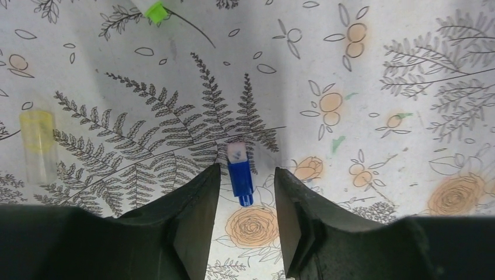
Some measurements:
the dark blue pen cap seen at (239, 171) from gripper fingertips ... 4 mm
